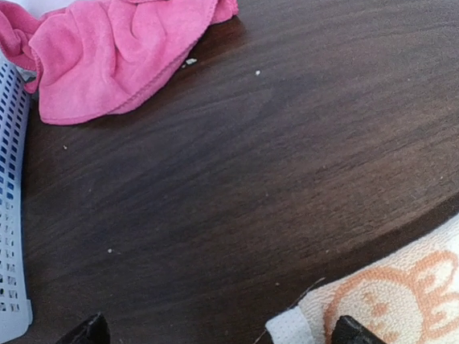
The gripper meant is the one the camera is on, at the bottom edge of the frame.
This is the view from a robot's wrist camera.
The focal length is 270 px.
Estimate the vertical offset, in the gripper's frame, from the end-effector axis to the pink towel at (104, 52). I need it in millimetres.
You need 116 mm up.
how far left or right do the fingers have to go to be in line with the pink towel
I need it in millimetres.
About 97 mm to the left, I think.
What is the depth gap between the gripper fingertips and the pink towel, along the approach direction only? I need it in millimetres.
157 mm ahead.
